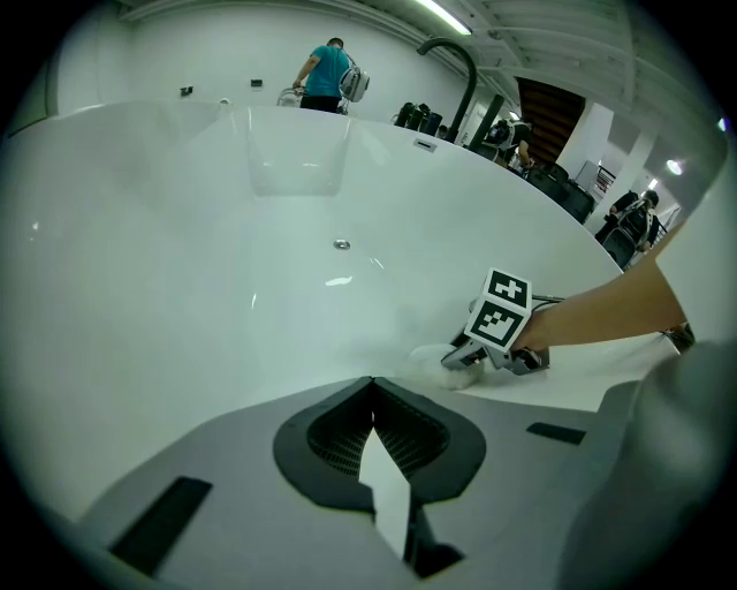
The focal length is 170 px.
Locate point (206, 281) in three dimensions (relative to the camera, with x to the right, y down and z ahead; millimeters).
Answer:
(-484, -36, 408)

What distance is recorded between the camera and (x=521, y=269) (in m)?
0.29

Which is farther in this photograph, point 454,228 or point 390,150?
point 390,150

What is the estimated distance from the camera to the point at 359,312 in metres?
0.49

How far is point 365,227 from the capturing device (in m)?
0.72

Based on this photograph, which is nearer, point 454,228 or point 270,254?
point 454,228

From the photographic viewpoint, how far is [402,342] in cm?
46.1

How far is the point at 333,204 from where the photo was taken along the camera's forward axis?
84.5 centimetres

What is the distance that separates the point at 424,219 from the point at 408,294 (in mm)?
239

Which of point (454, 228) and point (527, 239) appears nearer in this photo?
point (527, 239)

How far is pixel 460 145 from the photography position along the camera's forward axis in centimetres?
35.7

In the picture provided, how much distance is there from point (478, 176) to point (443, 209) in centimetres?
12.3

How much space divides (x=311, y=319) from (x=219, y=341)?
0.759 ft

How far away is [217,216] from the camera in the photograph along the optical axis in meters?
0.57

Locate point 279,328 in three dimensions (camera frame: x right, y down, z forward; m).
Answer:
(-0.216, 0.086, 0.390)

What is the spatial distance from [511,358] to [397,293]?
401 millimetres

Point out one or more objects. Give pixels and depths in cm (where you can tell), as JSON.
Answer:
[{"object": "drain", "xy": [340, 244], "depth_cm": 65.1}, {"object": "dark faucet", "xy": [472, 77]}]

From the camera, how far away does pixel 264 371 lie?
32.1 cm
